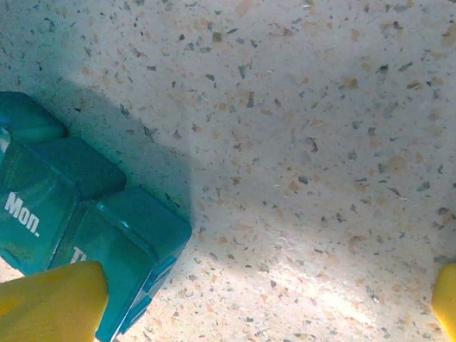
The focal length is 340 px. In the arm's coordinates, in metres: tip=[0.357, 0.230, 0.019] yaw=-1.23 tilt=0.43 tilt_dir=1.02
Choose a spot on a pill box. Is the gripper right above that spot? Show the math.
Pill box: pixel (86, 218)
Where the gripper would land: (283, 261)
Offset right in the picture ~ -0.053 m
Offset up in the picture ~ 0.016 m
Picture right, in the arm's axes = (cos(yaw), sin(yaw)) = (cos(-1.23), sin(-1.23)) = (0.334, -0.942)
Picture up, in the arm's axes = (-sin(yaw), cos(yaw)) = (0.942, 0.334)
Move = offset right * picture right + offset up * picture up = -0.053 * (0.334, -0.942) + 0.016 * (0.942, 0.334) = (-0.003, 0.055) m
Target = tip + move = (0.357, 0.230) + (-0.003, 0.055) = (0.354, 0.285) m
Distance to move = sqrt((-0.003)**2 + 0.055**2) = 0.055 m
Lined up (within 0.02 m)? 0.055 >= 0.02, so no
